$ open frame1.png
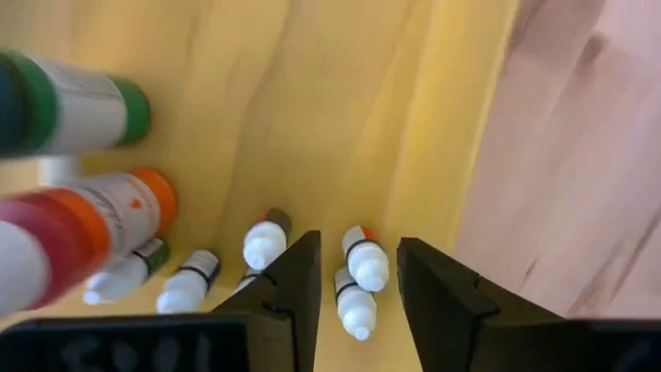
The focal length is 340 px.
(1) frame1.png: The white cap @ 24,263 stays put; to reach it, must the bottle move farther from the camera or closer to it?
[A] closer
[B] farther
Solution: A
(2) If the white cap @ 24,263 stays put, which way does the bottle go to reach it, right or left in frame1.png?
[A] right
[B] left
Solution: B
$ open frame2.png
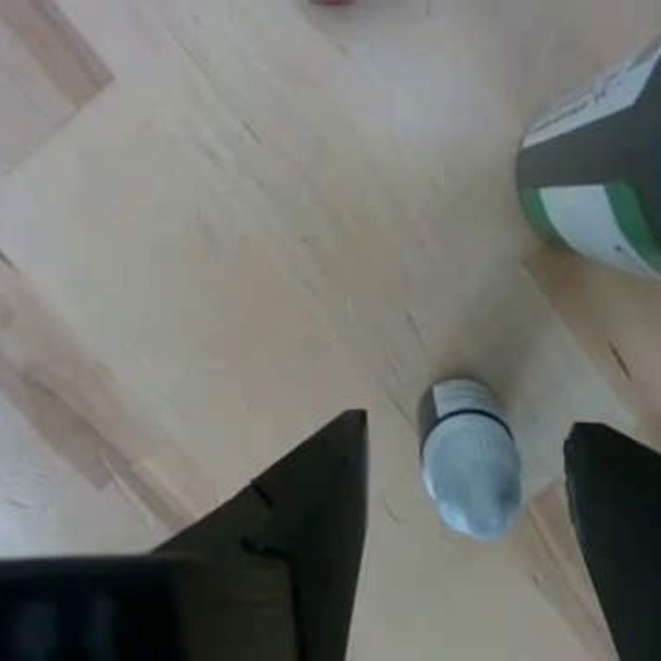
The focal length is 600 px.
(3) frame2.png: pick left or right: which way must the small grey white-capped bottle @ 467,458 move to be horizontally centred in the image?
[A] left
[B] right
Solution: A
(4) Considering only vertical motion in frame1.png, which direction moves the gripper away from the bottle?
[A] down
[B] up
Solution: B
